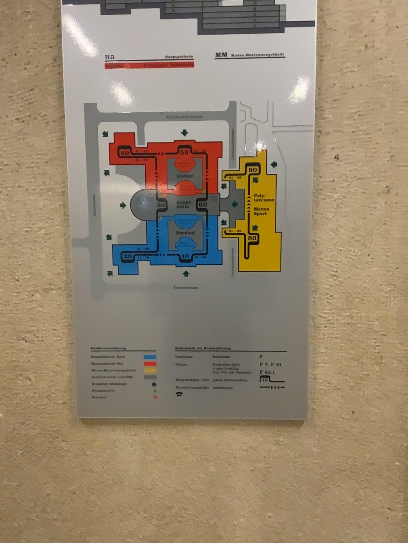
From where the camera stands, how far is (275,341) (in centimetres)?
89

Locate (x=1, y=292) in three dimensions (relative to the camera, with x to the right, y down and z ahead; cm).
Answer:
(-37, 4, 91)

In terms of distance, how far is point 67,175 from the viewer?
87 cm

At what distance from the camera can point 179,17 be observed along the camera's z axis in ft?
2.72

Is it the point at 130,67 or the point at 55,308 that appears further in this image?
the point at 55,308

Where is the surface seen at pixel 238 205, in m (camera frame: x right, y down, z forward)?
(0.06, -0.11, 0.87)

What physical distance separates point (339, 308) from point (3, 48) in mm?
742

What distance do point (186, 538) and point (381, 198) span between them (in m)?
0.73

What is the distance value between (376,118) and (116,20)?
0.47m

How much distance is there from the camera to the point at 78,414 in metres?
0.92

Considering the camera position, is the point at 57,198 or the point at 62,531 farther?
the point at 62,531

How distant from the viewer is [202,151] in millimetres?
853

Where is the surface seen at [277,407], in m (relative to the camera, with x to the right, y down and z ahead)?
(0.13, 0.24, 0.90)

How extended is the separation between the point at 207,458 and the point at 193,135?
0.59 metres

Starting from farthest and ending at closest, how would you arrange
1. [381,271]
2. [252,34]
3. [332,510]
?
1. [332,510]
2. [381,271]
3. [252,34]

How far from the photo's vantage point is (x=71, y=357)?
3.00ft

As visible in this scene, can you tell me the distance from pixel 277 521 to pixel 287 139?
0.70 metres

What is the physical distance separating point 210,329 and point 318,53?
0.51 meters

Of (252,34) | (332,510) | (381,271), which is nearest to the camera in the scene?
(252,34)

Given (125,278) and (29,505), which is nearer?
(125,278)

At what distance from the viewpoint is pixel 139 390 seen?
0.91m

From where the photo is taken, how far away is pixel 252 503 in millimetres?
948

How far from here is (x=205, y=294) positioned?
89 cm
